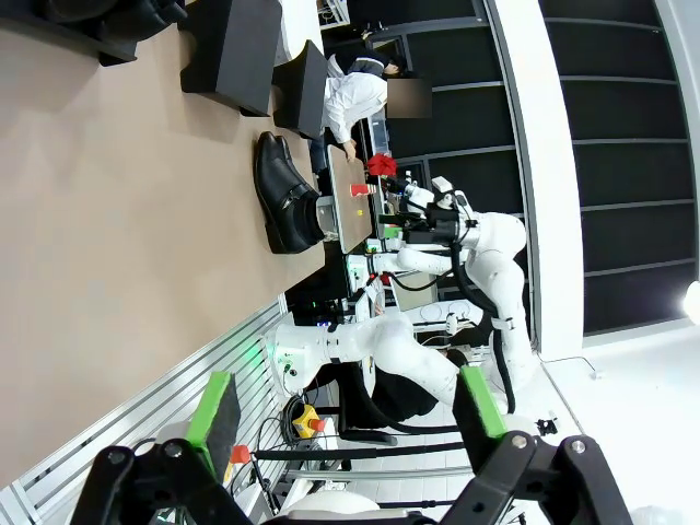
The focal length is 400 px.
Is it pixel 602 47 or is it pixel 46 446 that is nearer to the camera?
pixel 46 446

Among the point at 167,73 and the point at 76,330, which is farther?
the point at 167,73

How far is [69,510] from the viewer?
0.35 metres

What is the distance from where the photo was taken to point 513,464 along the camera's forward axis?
0.320 ft

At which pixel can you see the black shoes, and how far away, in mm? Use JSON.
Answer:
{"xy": [283, 191], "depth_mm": 810}

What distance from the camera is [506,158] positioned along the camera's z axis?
13.129ft

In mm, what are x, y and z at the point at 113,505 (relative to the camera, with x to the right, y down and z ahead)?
(-61, 62, 77)

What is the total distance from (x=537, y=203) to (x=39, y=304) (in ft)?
13.63

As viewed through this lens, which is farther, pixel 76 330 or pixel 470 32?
pixel 470 32

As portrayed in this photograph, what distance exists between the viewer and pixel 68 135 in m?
0.32

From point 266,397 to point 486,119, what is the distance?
3.95m

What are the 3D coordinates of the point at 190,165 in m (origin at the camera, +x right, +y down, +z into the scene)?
(-0.242, -0.158, 0.562)

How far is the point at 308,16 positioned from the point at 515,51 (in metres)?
3.07

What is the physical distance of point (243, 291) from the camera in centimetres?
70.1

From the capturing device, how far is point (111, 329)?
1.221 ft

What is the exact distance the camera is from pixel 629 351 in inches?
136.83

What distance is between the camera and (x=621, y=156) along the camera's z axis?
11.288 ft

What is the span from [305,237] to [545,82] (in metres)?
3.84
